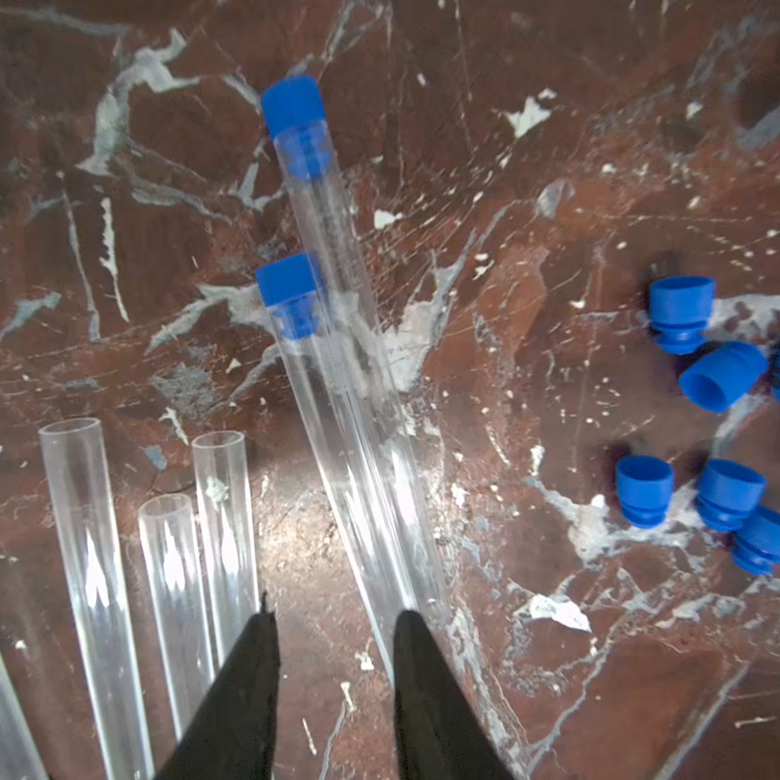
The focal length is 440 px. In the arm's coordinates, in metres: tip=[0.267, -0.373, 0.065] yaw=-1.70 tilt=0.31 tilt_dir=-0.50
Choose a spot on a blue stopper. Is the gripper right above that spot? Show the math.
Blue stopper: pixel (724, 375)
Where the gripper would land: (317, 521)
Error right in the picture ≈ 0.125 m
Error up in the picture ≈ 0.045 m
Picture right, in the arm's axes = (cos(yaw), sin(yaw)) = (cos(-1.70), sin(-1.70)) = (-0.129, -0.992)
Picture up, in the arm's axes = (-sin(yaw), cos(yaw)) = (0.992, -0.129)
Move = error right × picture right + error up × picture up = 0.125 × (-0.129, -0.992) + 0.045 × (0.992, -0.129) = (0.029, -0.130) m
Goal = tip + move = (0.267, -0.373) + (0.029, -0.130) = (0.296, -0.503) m
Distance to move = √(0.029² + (-0.130)²) = 0.133 m
Lined up (within 0.02 m)? 0.133 ≥ 0.02, so no
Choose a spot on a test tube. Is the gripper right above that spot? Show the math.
Test tube: pixel (74, 456)
Where the gripper would land: (317, 521)
Error right in the picture ≈ -0.074 m
Error up in the picture ≈ 0.024 m
Picture right, in the arm's axes = (cos(yaw), sin(yaw)) = (cos(-1.70), sin(-1.70)) = (-0.129, -0.992)
Picture up, in the arm's axes = (-sin(yaw), cos(yaw)) = (0.992, -0.129)
Move = error right × picture right + error up × picture up = -0.074 × (-0.129, -0.992) + 0.024 × (0.992, -0.129) = (0.033, 0.070) m
Goal = tip + move = (0.267, -0.373) + (0.033, 0.070) = (0.300, -0.303) m
Distance to move = √(0.033² + 0.070²) = 0.077 m
Lined up (within 0.02 m)? 0.077 ≥ 0.02, so no
